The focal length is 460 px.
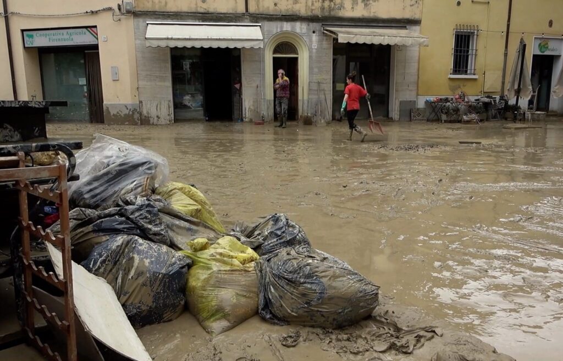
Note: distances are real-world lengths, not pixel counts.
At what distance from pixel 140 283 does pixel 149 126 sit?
1209 cm

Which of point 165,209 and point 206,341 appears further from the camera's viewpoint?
point 165,209

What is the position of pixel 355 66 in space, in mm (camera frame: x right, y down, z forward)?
(2721, -4188, 16969)

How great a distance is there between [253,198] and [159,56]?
1057 cm

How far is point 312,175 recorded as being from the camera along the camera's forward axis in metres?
6.71

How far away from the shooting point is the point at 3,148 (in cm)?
199

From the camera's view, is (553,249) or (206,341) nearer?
(206,341)

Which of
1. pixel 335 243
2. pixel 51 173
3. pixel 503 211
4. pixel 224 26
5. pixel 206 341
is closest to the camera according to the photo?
pixel 51 173

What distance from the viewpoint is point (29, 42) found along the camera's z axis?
48.3 feet

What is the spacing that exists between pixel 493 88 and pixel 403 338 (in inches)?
677

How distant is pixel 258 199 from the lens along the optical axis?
5.40 m

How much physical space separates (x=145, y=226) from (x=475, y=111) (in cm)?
1534

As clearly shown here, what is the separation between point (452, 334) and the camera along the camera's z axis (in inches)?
101

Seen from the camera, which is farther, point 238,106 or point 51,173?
point 238,106

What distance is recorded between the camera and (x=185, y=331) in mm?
2641

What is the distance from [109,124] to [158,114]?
153cm

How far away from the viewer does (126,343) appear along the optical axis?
2.09 m

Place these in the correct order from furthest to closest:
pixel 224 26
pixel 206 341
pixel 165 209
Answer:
pixel 224 26
pixel 165 209
pixel 206 341

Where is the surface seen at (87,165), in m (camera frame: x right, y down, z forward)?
(-1.65, -0.13, 3.92)

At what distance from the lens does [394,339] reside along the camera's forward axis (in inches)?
99.9

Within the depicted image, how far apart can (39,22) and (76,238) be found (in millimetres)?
14202

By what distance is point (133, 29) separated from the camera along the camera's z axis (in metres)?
14.1

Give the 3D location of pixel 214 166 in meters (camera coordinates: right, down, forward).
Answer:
(-1.07, -0.22, 7.35)
